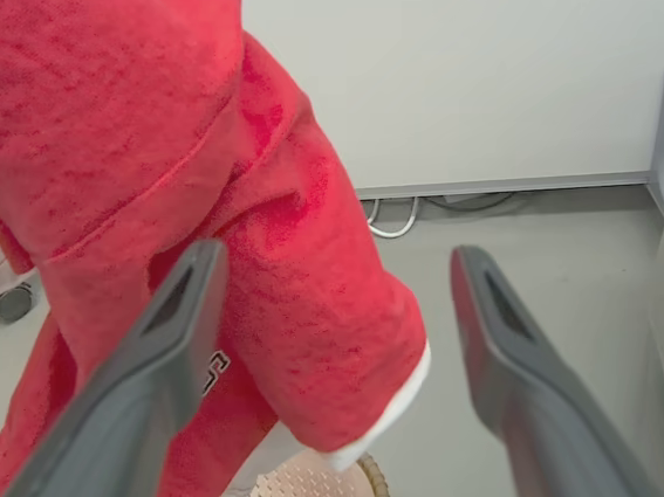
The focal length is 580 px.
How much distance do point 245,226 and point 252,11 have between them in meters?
0.610

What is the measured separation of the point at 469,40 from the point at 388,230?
0.311 metres

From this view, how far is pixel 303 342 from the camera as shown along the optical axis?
0.169m

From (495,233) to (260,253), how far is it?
725 mm

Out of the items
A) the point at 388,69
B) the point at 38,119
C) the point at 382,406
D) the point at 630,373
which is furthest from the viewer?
the point at 388,69

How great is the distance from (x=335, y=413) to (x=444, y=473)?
442 mm

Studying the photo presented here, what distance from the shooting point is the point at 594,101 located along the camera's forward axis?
27.51 inches

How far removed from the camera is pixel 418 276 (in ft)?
2.599

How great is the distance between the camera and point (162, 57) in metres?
0.126

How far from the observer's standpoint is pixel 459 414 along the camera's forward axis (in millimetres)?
617

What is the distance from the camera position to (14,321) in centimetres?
87.5

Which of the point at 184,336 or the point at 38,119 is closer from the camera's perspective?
the point at 184,336

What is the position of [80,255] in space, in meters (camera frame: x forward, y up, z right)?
(0.134, -0.002, -0.059)

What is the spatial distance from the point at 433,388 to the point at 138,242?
55.8 centimetres

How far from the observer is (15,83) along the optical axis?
117 millimetres

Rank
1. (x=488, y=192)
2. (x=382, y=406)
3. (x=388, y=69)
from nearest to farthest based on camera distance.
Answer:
(x=382, y=406)
(x=388, y=69)
(x=488, y=192)

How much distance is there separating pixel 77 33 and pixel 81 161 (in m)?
0.027

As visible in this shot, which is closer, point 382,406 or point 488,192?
point 382,406

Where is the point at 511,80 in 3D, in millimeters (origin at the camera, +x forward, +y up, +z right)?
(696, 209, 220)

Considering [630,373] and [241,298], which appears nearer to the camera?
[241,298]

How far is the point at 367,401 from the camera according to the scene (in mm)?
183

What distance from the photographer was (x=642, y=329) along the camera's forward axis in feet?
2.165

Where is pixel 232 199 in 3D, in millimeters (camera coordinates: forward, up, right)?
(149, 13, -26)
